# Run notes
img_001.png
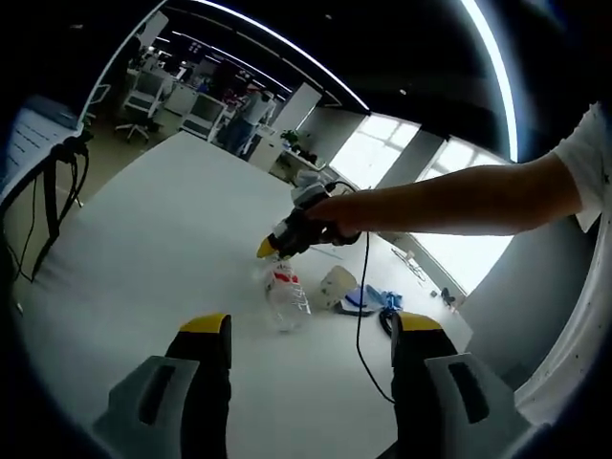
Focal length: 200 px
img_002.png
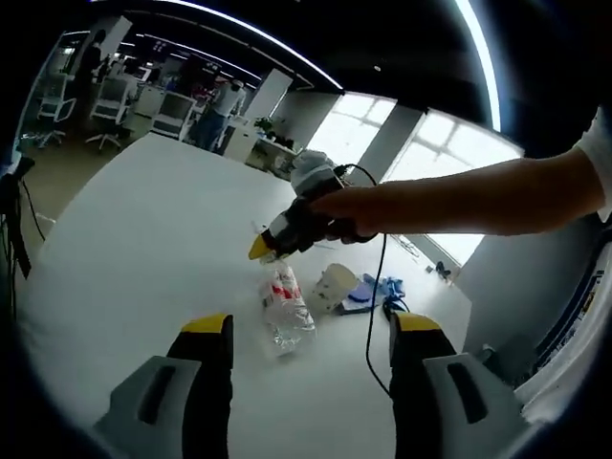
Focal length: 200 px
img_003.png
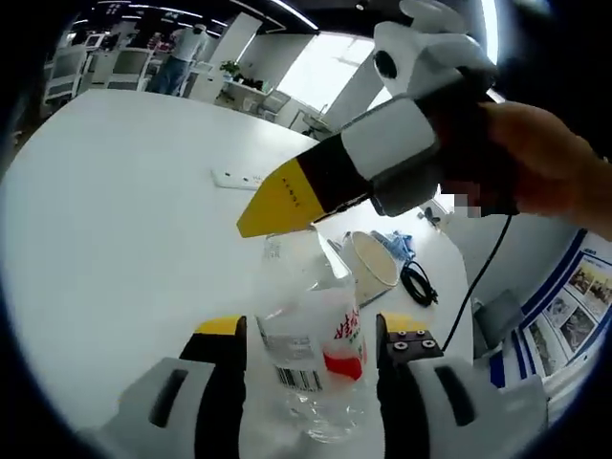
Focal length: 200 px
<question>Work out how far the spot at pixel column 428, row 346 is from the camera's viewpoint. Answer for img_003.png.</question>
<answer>0.06 m</answer>
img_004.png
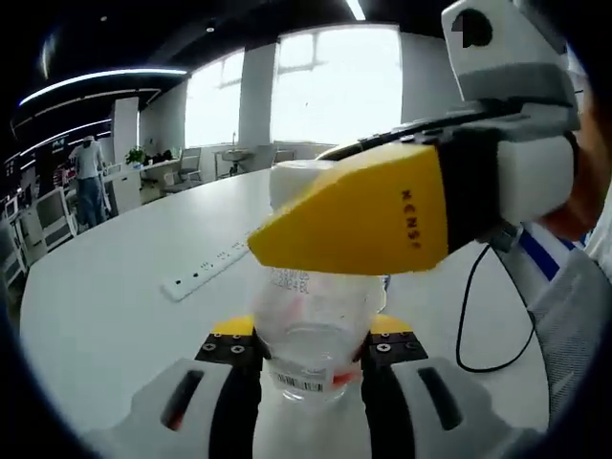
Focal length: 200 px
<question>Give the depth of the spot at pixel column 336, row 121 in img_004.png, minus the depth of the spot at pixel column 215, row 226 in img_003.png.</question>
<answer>2.05 m</answer>
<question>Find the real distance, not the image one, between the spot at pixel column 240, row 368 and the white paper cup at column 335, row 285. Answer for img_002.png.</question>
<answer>0.20 m</answer>
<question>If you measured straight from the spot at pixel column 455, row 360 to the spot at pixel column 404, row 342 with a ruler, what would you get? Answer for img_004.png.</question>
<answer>0.18 m</answer>
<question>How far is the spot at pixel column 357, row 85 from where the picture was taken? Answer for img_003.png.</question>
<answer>2.51 m</answer>
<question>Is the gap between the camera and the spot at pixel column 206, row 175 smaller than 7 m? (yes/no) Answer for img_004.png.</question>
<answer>Yes</answer>
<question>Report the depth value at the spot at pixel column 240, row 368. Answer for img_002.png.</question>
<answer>0.18 m</answer>
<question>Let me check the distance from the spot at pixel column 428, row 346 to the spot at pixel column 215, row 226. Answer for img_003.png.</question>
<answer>0.22 m</answer>
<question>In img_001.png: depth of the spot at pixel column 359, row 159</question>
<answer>4.15 m</answer>
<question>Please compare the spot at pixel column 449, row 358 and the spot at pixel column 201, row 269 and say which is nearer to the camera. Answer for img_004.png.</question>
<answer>The spot at pixel column 449, row 358</answer>
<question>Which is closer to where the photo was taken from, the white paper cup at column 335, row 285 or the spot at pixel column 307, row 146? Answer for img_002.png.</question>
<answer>The white paper cup at column 335, row 285</answer>
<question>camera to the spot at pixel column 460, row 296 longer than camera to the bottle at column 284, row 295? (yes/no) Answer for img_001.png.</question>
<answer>Yes</answer>
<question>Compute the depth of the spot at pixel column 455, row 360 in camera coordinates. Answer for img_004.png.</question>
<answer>0.15 m</answer>
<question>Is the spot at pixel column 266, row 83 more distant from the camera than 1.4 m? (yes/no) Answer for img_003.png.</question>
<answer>Yes</answer>
